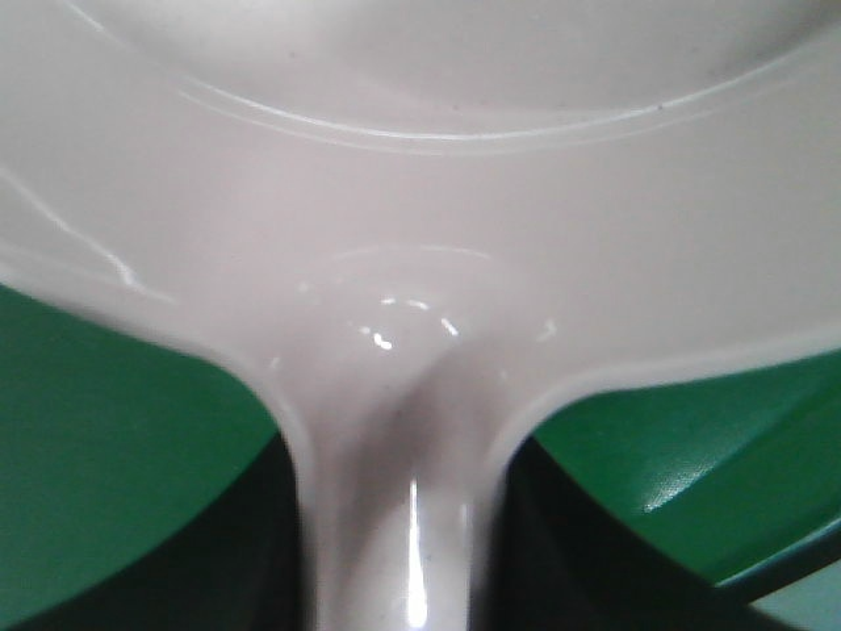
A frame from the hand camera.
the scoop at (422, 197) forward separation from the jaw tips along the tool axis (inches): 0.5
